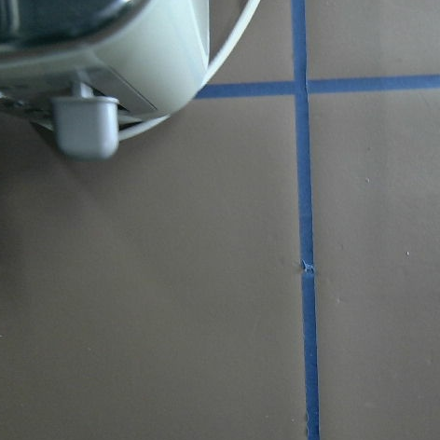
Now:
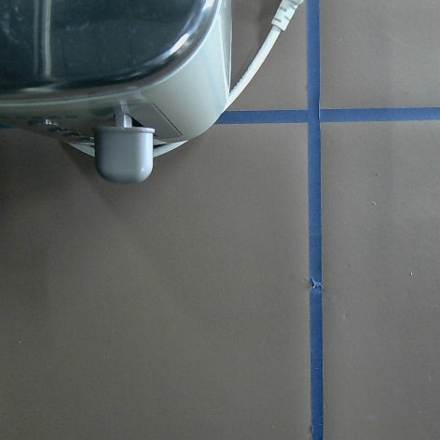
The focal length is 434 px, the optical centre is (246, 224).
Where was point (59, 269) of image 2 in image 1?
[36, 258]
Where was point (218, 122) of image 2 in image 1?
[199, 96]
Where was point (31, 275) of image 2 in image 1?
[6, 265]
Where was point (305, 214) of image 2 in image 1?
[294, 193]
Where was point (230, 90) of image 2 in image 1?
[210, 61]
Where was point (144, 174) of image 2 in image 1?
[108, 150]
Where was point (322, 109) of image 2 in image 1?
[309, 80]
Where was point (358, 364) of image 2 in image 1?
[354, 348]
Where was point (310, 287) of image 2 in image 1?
[302, 270]
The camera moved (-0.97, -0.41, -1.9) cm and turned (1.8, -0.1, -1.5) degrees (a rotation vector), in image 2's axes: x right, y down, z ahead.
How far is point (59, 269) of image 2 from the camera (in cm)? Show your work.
Match in image 1: (36, 258)
Lens distortion: small
With the camera's turn undone = (36, 258) rotated by (-1.8, 0.1, 1.5) degrees = (35, 266)
Disparity in x = 35 − 59 = -24 px
Pixels from centre = 35 − 246 = -211 px
Depth = (focal length × move right − pixels from centre × move ahead) / disparity = (434 × (-0.97) − (-211) × (-1.9)) / (-24) = (-420.98 − 400.9) / (-24) = -821.88 / (-24) = 34.2 cm
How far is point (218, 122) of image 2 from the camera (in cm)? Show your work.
Match in image 1: (199, 96)
Lens distortion: small
With the camera's turn undone = (199, 96) rotated by (-1.8, 0.1, 1.5) degrees = (203, 110)
Disparity in x = 203 − 218 = -15 px
Pixels from centre = 203 − 246 = -43 px
Depth = (focal length × move right − pixels from centre × move ahead) / disparity = (434 × (-0.97) − (-43) × (-1.9)) / (-15) = (-420.98 − 81.7) / (-15) = -502.68 / (-15) = 33.5 cm
